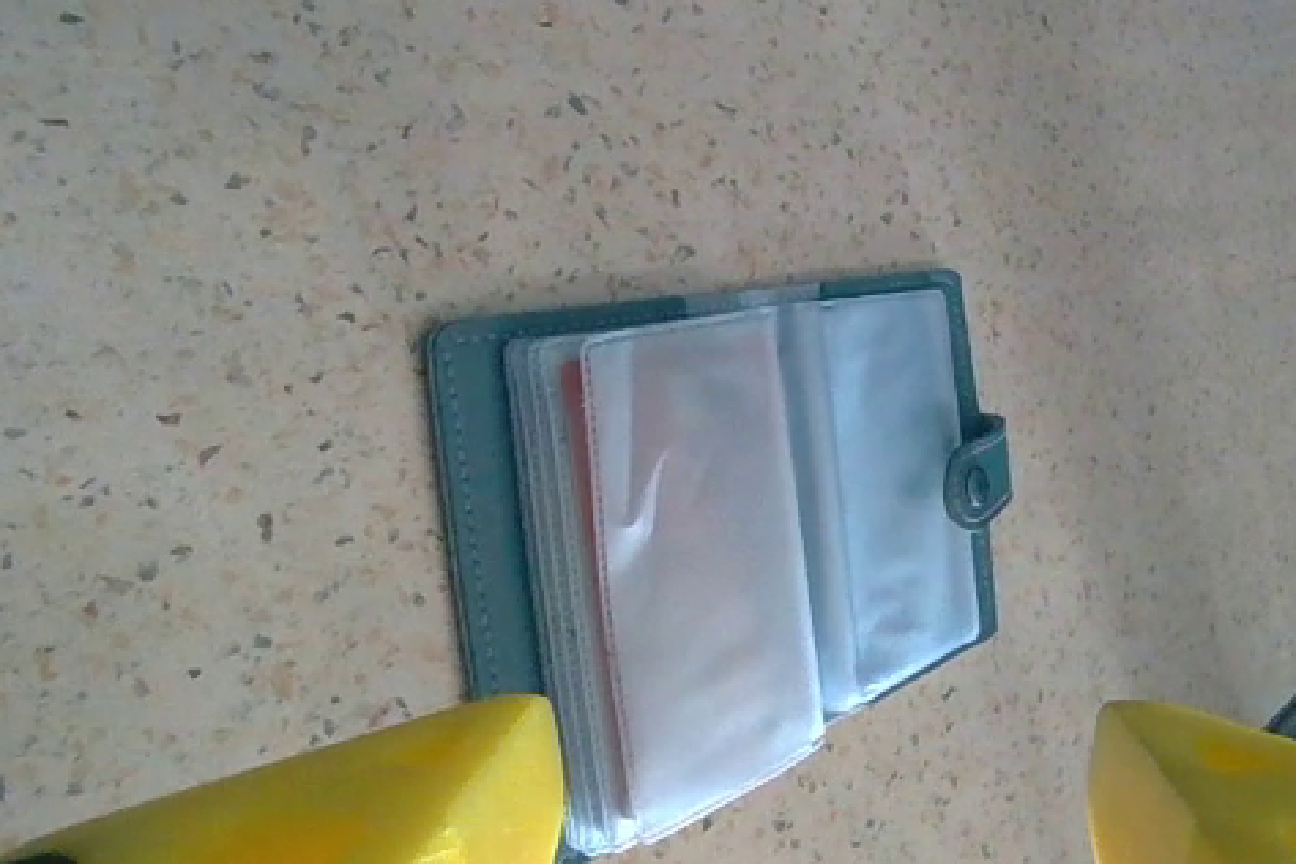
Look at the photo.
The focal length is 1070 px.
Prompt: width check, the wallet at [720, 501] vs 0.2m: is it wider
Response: no

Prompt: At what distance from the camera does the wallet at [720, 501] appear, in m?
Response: 0.210m

